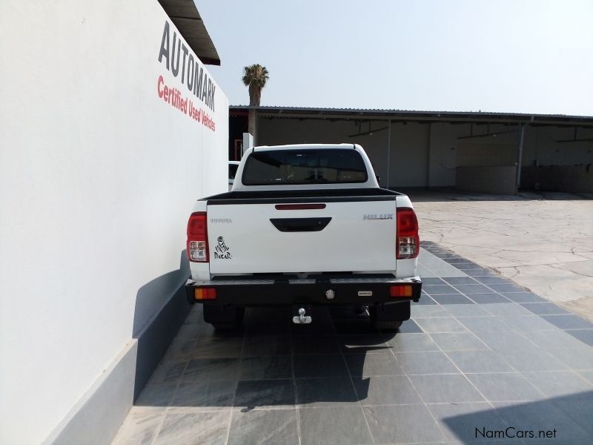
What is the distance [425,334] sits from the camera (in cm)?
459

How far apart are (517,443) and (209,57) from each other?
10.6 m

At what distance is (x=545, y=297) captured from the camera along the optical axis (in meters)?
5.83

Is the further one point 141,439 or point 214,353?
point 214,353

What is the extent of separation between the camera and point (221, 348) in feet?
14.0

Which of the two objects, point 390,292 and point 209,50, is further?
point 209,50

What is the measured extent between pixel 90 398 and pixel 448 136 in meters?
31.5

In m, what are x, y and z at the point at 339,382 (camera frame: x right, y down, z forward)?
(0.36, 1.31, 3.60)

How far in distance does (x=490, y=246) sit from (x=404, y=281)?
23.3ft

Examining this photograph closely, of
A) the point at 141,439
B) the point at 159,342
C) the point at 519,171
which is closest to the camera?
the point at 141,439

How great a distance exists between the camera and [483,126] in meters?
31.2

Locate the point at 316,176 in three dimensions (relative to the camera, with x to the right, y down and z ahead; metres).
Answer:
(0.24, -0.54, 5.13)

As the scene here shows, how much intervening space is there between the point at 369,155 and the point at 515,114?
377 inches

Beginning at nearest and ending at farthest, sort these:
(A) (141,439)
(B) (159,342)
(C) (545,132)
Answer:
(A) (141,439), (B) (159,342), (C) (545,132)

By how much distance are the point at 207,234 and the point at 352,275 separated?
118 centimetres

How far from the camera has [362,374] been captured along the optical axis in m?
3.73

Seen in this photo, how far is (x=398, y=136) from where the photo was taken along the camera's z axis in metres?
30.0

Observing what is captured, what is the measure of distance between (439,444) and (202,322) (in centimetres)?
305

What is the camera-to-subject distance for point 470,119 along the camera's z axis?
22.3 meters

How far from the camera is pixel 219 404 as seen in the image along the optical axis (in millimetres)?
3266

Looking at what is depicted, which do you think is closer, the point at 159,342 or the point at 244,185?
the point at 159,342

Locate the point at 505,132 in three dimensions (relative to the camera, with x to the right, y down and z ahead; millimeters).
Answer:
(13478, -5797, 28125)

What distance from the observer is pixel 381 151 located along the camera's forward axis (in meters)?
29.4
